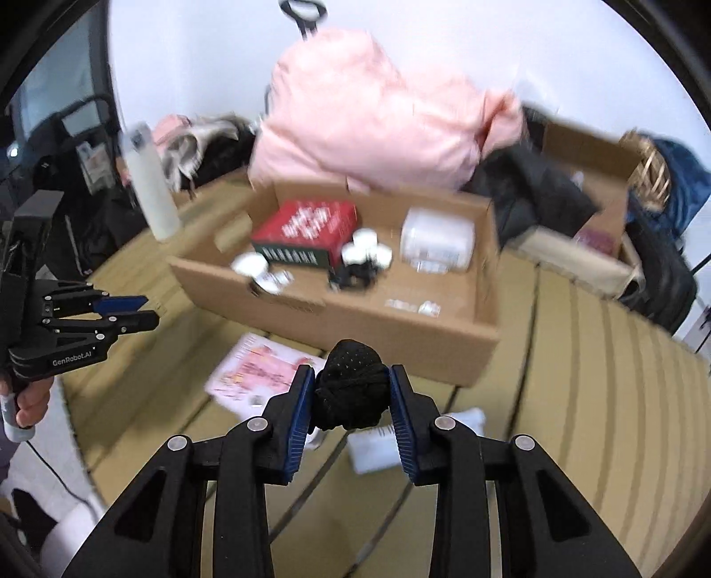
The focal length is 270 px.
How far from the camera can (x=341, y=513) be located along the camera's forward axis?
14.3 centimetres

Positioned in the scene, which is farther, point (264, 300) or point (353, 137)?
point (353, 137)

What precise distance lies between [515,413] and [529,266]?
0.702ft

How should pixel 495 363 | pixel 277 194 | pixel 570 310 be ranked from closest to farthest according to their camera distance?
1. pixel 495 363
2. pixel 570 310
3. pixel 277 194

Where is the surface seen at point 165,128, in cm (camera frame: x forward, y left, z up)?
(91.9, 92.8, 86.7)

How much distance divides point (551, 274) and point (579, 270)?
69 mm

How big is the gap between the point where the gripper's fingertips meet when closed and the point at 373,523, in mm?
112

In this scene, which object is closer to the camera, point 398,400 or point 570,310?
point 398,400

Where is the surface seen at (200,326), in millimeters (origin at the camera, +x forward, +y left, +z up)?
(266, 164, -27)

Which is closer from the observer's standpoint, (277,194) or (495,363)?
(495,363)

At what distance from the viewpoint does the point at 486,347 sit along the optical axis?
0.161 metres

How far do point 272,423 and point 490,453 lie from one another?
67mm

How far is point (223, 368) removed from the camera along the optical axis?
0.211m

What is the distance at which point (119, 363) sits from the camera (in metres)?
0.230

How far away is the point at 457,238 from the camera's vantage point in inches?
11.05

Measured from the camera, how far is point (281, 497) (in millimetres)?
151

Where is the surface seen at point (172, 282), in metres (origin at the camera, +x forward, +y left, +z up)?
(0.325, 0.250, 0.027)

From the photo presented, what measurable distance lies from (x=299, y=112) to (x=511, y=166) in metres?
0.335

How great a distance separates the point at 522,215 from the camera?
0.321 meters

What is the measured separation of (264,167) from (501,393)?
0.488m

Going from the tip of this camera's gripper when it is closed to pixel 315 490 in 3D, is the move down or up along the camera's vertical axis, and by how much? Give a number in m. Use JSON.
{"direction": "down", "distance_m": 0.094}

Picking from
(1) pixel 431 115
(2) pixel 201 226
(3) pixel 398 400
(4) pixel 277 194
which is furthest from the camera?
(2) pixel 201 226

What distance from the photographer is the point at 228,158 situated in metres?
0.591

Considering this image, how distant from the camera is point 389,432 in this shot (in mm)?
160

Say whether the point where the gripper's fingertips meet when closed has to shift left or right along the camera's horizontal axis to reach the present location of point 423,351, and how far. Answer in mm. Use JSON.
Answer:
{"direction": "right", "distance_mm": 50}

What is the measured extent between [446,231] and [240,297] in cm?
22.8

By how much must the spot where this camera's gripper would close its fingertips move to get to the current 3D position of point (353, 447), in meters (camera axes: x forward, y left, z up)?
(0.026, 0.000, -0.055)
